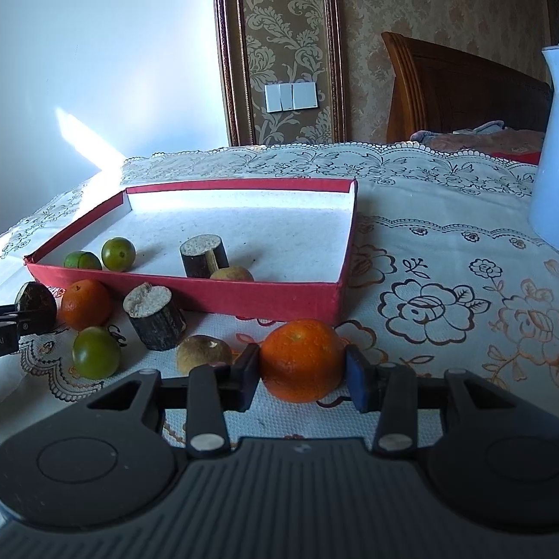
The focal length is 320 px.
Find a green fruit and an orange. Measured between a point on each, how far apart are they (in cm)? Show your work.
Green fruit: pixel (94, 348), depth: about 16.0 cm
Orange: pixel (302, 356), depth: about 12.7 cm
Offset in the image plane: about 12.6 cm
Depth offset = 16.0 - 12.7 = 3.3 cm
Distance = sqrt(offset in the image plane^2 + depth offset^2) = sqrt(12.6^2 + 3.3^2) = 13.0 cm
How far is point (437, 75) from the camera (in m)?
1.04
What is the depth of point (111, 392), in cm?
6.9
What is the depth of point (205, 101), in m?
0.83
